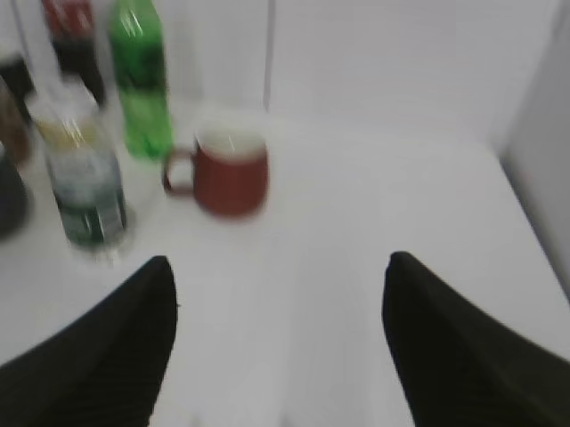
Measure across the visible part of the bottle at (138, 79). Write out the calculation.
Actual size ~ 5.4 cm
Endpoints: (117, 82), (166, 77)
Size in pixels = sqrt((166 - 117)**2 + (82 - 77)**2) = 49 px
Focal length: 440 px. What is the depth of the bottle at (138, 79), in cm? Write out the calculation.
Depth = focal length * actual size / size in pixels = 440 * 5.4 / 49 = 48.5 cm
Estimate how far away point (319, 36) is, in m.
0.601
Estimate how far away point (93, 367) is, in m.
0.070
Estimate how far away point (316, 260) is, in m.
0.441
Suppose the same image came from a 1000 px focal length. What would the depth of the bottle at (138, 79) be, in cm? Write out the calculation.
Depth = focal length * actual size / size in pixels = 1000 * 5.4 / 49 = 110.2 cm
